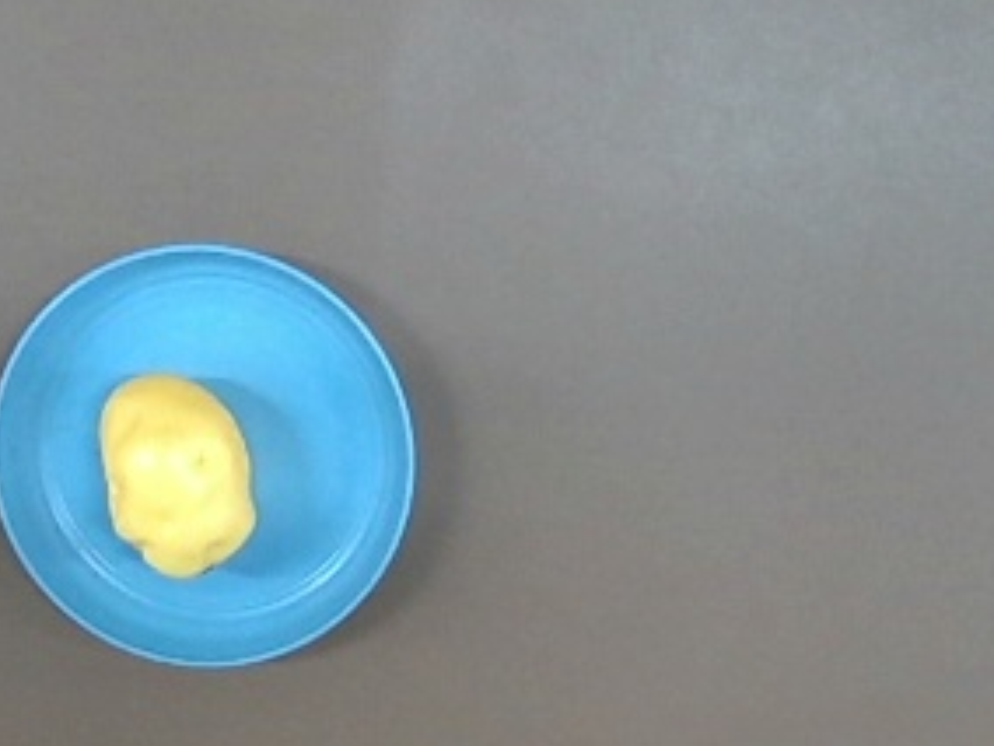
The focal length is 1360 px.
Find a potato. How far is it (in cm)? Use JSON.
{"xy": [180, 467], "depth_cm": 59.4}
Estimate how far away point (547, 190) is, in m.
0.624
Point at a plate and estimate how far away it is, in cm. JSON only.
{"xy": [337, 460], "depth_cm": 63.6}
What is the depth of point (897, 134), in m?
0.615
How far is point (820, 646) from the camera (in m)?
0.650
